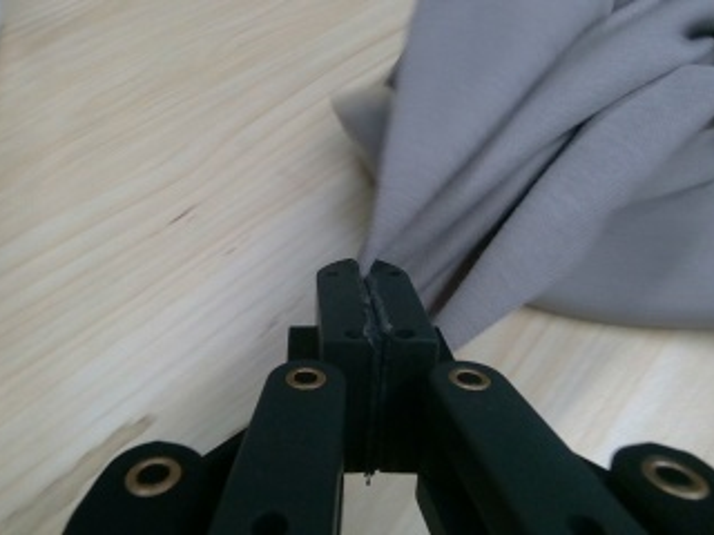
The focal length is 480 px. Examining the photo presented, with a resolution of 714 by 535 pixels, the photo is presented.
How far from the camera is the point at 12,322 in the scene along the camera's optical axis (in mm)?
151

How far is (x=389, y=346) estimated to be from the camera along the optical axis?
0.264 ft

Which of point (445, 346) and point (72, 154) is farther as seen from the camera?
point (72, 154)

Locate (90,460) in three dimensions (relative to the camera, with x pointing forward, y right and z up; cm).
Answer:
(13.1, -7.6, -5.5)

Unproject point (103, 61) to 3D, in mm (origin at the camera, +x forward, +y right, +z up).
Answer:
(228, -126, 103)

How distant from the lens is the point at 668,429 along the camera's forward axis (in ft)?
0.512

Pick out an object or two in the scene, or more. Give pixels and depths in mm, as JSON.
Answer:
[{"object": "cloth", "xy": [599, 168], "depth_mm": 152}]

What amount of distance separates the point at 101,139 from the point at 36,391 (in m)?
0.112

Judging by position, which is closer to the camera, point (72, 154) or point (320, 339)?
point (320, 339)

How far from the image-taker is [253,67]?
0.766 feet

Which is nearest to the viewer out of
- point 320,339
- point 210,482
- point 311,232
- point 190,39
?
point 210,482

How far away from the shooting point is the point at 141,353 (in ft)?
0.491

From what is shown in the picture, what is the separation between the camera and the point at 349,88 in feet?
0.757

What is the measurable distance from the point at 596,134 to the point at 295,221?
105mm

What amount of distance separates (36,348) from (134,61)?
0.154 meters

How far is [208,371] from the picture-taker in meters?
0.149

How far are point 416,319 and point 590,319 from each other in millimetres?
112

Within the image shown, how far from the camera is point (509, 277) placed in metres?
0.142
